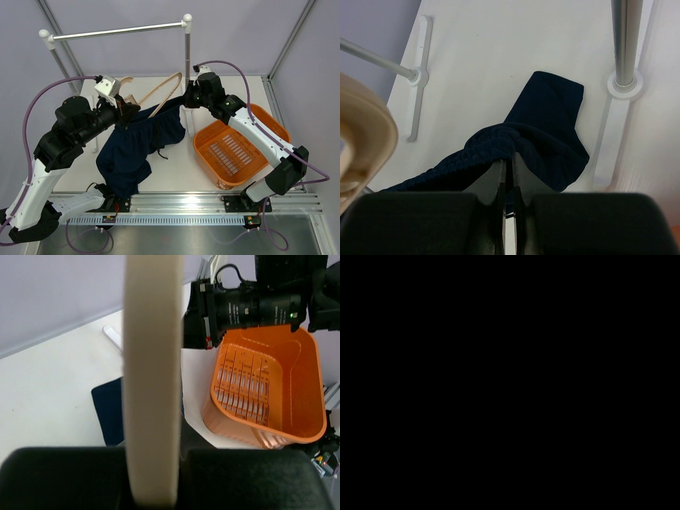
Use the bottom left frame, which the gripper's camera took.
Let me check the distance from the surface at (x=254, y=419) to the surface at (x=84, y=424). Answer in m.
roughly 0.484 m
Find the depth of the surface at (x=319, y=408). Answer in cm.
Its depth is about 49.2 cm.
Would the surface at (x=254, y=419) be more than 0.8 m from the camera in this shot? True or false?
false
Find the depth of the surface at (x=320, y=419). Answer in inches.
It's about 18.7 in away.
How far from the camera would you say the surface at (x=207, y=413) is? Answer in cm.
Approximately 52.8 cm.
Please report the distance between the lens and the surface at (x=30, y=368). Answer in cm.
The camera is 61.9 cm from the surface at (x=30, y=368).
